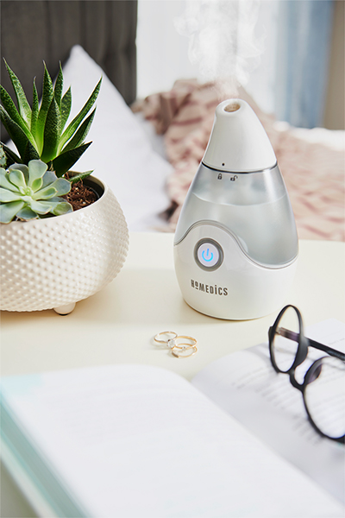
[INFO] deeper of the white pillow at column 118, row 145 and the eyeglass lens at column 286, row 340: the white pillow
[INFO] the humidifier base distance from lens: 61 cm
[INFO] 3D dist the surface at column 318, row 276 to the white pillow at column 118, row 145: 63 cm
